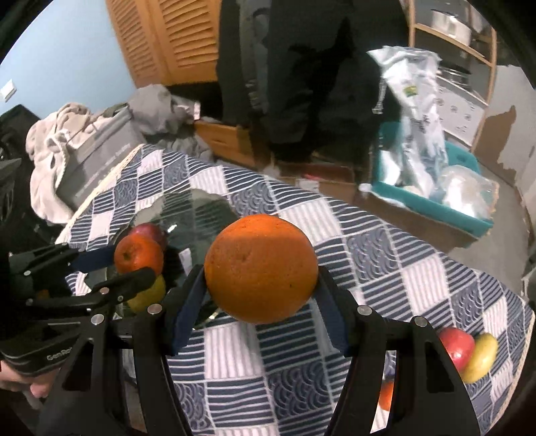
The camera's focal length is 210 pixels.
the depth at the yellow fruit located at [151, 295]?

9.3 inches

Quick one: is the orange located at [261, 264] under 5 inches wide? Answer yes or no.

yes

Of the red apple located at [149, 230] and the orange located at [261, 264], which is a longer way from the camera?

the red apple

